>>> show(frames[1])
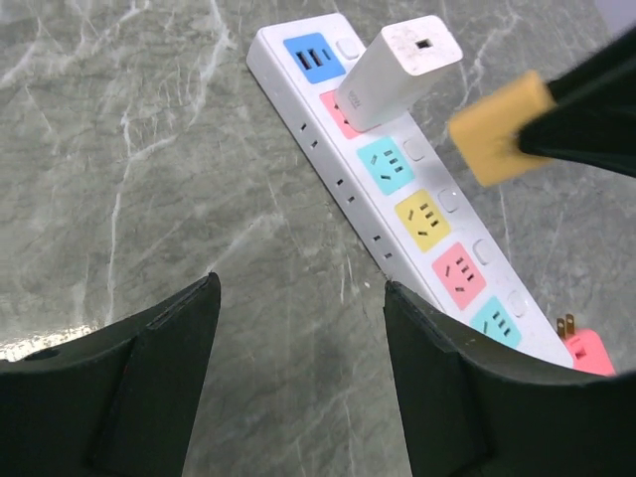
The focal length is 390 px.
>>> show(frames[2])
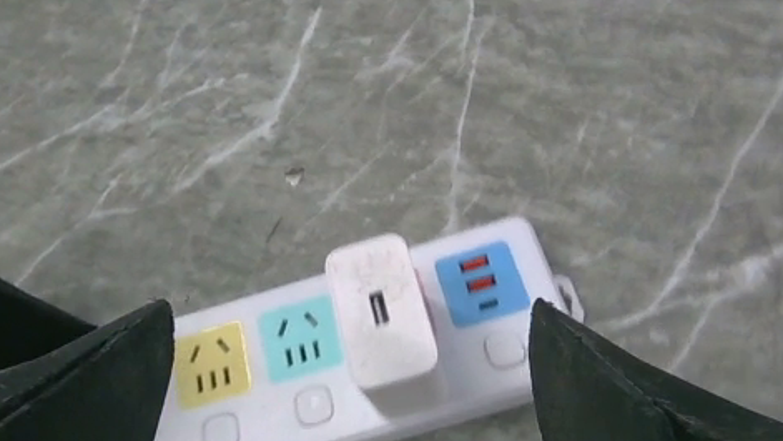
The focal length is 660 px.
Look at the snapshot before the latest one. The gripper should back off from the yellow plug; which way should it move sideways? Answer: Left
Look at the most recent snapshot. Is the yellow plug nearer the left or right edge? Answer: Left
